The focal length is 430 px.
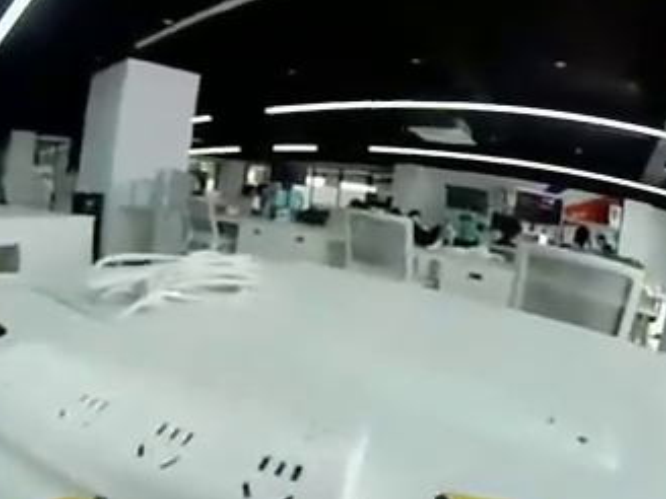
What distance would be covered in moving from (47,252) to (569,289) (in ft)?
7.29

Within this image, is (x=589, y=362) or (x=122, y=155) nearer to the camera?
(x=589, y=362)

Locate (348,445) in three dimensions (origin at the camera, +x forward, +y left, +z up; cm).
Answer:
(16.1, -0.8, -7.8)

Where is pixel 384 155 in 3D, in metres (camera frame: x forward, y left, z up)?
(4.978, -0.623, 1.120)

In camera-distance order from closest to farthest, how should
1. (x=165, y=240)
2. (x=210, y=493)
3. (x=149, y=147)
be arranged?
(x=210, y=493), (x=165, y=240), (x=149, y=147)

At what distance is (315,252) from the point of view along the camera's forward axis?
2.81 meters

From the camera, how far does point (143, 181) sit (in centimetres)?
436.6

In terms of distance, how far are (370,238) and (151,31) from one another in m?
3.27

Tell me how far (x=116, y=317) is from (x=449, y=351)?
1.163ft

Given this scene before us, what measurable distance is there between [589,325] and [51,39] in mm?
5261

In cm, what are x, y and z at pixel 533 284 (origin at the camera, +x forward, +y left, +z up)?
(134.0, -67.9, -9.7)

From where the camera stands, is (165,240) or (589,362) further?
(165,240)

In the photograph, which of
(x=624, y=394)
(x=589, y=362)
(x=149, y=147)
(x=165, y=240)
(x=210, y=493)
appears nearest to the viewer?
(x=210, y=493)

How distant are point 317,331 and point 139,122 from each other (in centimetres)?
473.0

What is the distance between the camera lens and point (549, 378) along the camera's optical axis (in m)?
0.41

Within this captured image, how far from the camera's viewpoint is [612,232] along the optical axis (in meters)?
4.24

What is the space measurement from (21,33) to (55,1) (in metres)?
0.88

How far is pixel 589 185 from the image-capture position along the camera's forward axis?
14.938ft

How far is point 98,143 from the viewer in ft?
14.44

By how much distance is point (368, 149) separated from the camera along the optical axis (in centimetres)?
497.9

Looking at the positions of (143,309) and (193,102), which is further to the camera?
(193,102)

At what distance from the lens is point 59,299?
1.349 ft

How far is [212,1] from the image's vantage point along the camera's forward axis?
3235mm
